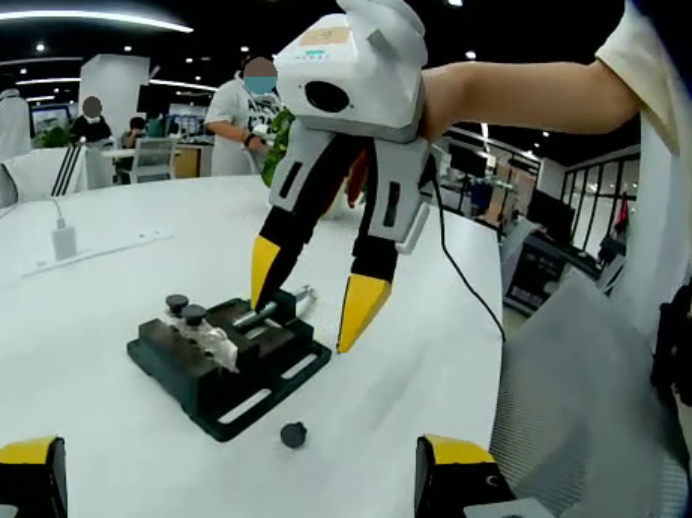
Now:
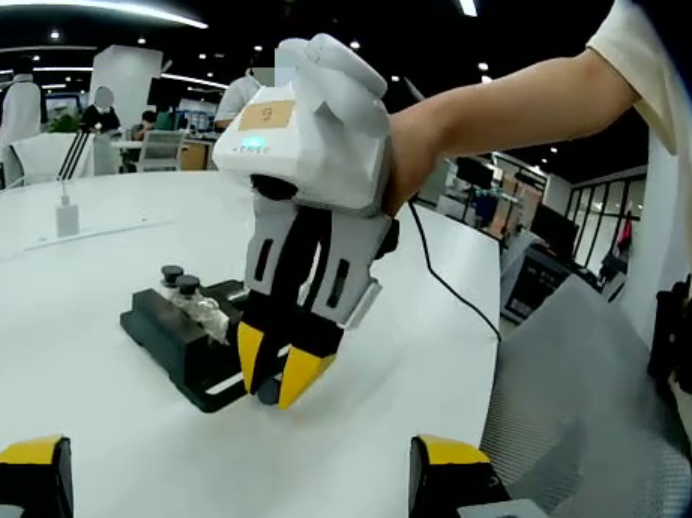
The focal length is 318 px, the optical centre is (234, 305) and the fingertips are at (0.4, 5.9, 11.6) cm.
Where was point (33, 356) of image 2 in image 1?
[42, 392]
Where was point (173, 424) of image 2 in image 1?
[186, 454]
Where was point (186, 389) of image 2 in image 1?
[199, 419]
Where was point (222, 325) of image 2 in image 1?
[231, 354]
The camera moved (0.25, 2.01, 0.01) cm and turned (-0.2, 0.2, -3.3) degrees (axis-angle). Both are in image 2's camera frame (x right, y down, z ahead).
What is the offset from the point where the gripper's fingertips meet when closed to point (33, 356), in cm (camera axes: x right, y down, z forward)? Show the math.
Same point in image 1: (42, 392)
Lens distortion: too large to triangulate
Depth by eye ≈ 22.7 cm
Right of the camera ≈ -16.9 cm
Down from the camera ≈ 4.3 cm
Offset = (right, down, depth) - fingertips = (-16.9, 4.3, 22.7) - (0.4, 5.9, 11.6) = (-17.3, -1.6, 11.1) cm
Is that point where the fingertips would close? no
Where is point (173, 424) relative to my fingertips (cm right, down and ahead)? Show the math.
Same point in image 1: (186, 454)
Lens distortion: too large to triangulate
Depth by eye ≈ 19.8 cm
Right of the camera ≈ -4.1 cm
Down from the camera ≈ 7.9 cm
Offset = (right, down, depth) - fingertips = (-4.1, 7.9, 19.8) - (0.4, 5.9, 11.6) = (-4.5, 2.0, 8.2) cm
Is that point where the fingertips would close? no
